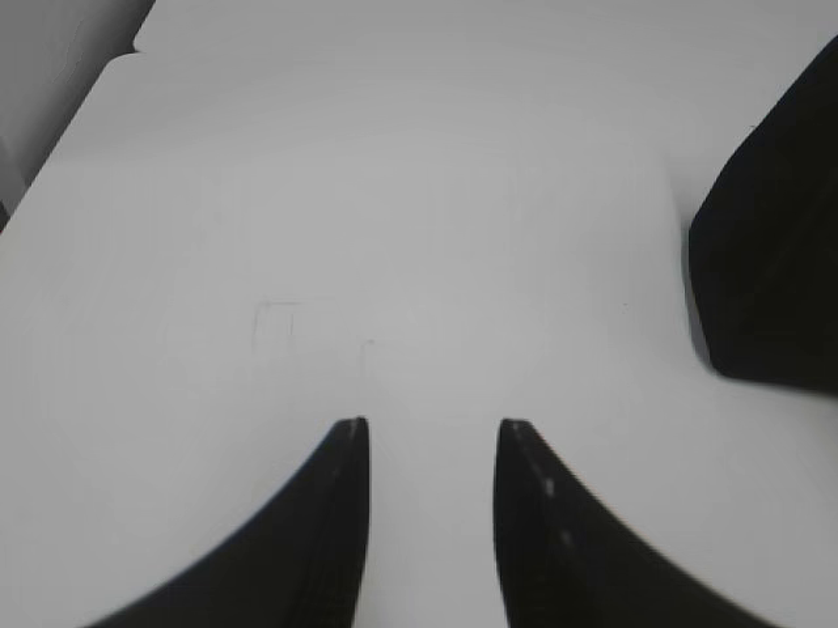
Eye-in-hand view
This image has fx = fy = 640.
The black bag @ (x=773, y=262), relative to the gripper: left side or right side?
=> Right.
